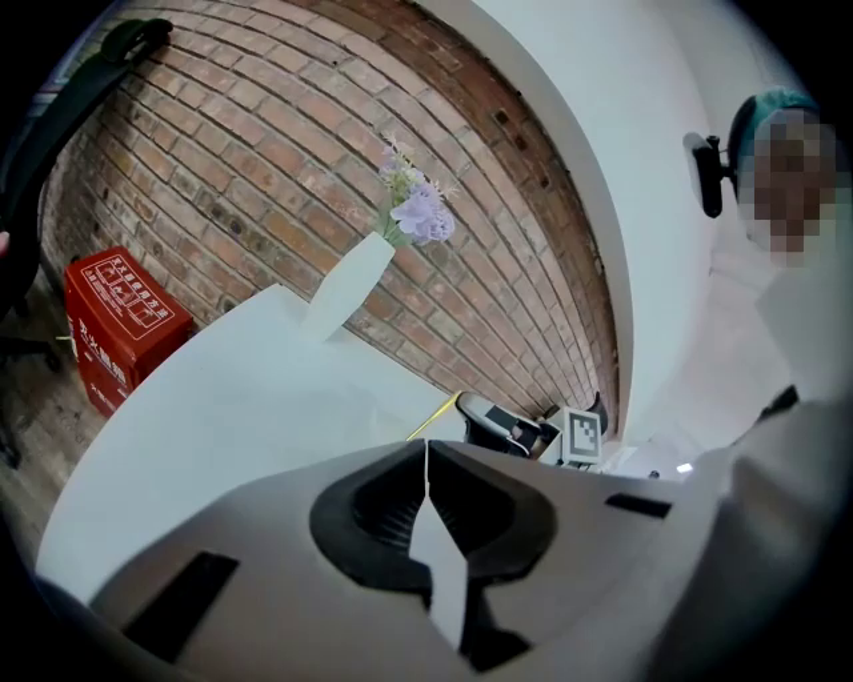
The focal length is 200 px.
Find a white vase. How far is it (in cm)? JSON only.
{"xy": [351, 280], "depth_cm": 31.0}
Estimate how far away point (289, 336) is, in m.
0.309
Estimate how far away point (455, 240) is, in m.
0.442
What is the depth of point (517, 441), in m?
0.217
